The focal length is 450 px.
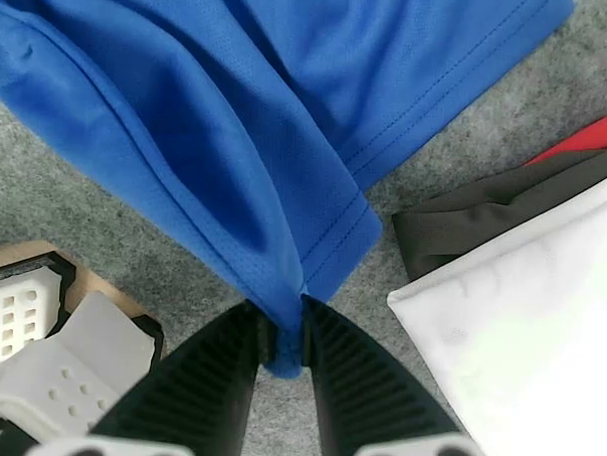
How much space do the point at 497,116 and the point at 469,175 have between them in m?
0.031

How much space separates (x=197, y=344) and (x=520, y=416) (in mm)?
180

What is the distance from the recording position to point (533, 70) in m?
0.214

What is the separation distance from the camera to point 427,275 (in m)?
0.210

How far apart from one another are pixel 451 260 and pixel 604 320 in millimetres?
72

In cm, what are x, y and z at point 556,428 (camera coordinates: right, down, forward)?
(12.3, 9.7, 21.6)

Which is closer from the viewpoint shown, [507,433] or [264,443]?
[507,433]

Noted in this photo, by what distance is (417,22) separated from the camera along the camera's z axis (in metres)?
0.187

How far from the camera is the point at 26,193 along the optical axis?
21.5 cm

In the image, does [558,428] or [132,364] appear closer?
[132,364]

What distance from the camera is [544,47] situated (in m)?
0.211

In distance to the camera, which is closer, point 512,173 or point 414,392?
point 414,392

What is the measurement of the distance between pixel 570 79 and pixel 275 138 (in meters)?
0.149

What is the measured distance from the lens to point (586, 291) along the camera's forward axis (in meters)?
0.196

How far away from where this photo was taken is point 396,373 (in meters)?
0.097

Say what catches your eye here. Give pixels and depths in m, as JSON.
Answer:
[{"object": "white shirt", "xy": [531, 330], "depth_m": 0.200}, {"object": "dark cloth", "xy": [470, 215], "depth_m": 0.209}, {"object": "red cloth", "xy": [591, 141], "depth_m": 0.217}]

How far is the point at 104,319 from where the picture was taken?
19.3 cm

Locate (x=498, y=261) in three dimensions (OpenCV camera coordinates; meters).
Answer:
(0.086, 0.015, 0.197)
